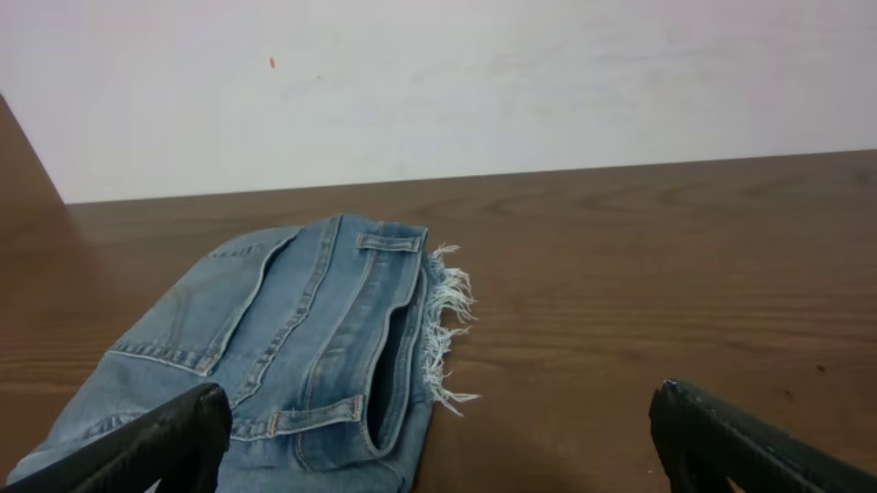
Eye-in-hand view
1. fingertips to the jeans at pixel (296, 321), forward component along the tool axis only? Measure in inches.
6.7 inches
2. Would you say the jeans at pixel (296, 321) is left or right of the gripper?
Left
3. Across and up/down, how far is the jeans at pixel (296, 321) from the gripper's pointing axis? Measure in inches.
3.8 inches to the left and 4.0 inches down
